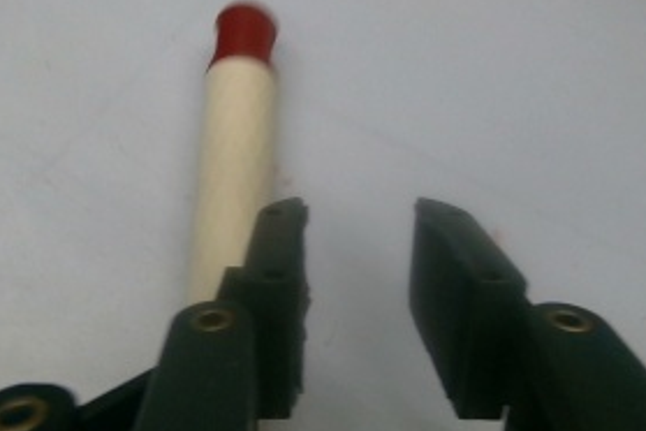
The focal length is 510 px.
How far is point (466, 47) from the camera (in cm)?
20.8
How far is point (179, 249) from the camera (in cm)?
14.9
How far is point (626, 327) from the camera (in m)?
0.158
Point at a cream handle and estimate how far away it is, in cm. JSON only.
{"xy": [235, 147], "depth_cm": 15.3}
